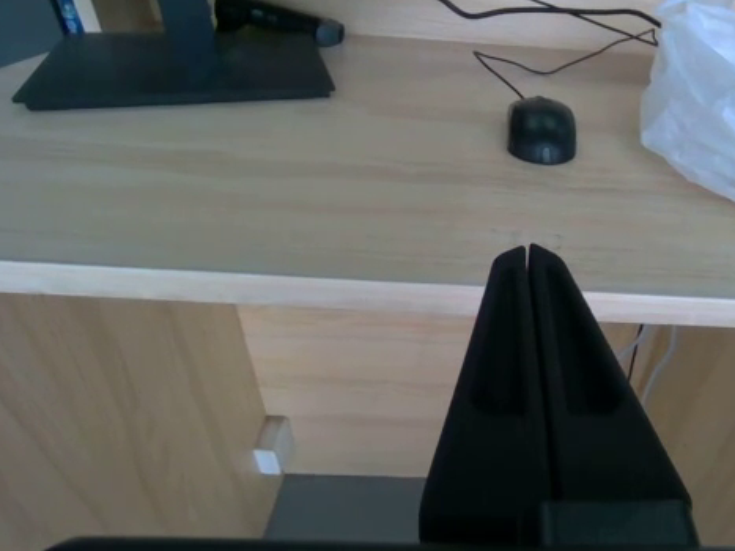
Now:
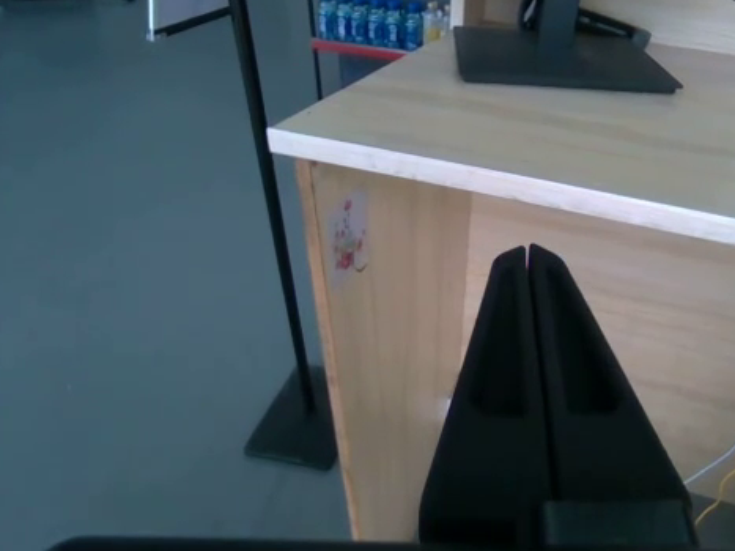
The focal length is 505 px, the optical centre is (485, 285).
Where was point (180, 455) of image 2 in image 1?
out of view
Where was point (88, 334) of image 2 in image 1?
out of view
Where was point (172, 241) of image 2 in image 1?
out of view
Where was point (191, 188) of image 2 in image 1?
out of view
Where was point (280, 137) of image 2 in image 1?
out of view
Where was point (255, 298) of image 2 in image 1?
hidden
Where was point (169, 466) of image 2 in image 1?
out of view
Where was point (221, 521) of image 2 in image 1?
out of view
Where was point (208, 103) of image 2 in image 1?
out of view
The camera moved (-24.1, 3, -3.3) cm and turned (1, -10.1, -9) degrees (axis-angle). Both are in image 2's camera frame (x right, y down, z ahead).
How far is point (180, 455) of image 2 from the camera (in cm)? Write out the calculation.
Match in image 1: out of view, so can't triangulate
Estimated depth ~ 116.8 cm
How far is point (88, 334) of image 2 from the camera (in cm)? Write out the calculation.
Match in image 1: out of view, so can't triangulate
Estimated depth ~ 141.4 cm
